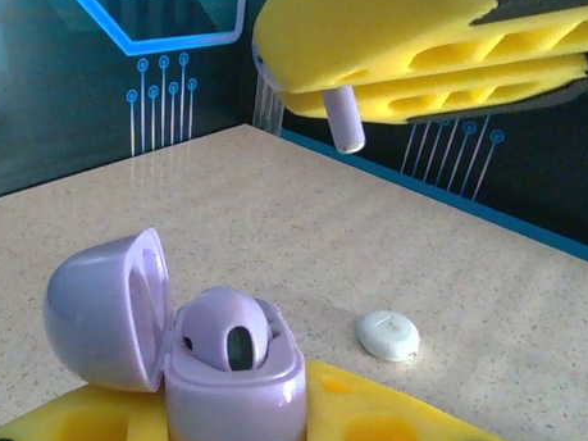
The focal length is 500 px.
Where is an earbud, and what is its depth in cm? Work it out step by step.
Position in the image: (224, 326)
Opposite edges: (181, 324), (270, 333)
Apparent size = √((270 − 181)² + (333 − 324)²) = 89 px
True size ≈ 1.3 cm
Depth = focal length × true size ÷ apparent size = 500 × 1.3 ÷ 89 = 7.3 cm
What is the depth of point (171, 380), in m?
0.065
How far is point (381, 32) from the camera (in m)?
0.078
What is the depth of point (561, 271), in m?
0.546
